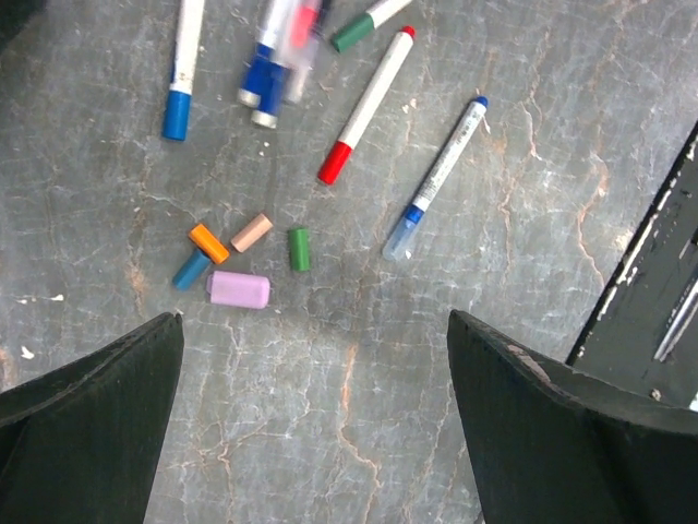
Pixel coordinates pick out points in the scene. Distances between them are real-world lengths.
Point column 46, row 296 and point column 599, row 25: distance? 45.1 centimeters
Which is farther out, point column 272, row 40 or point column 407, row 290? point column 407, row 290
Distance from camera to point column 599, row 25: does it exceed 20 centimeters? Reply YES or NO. YES
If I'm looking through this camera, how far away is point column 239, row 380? 35.3 centimeters
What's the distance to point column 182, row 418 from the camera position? 34.9 centimeters
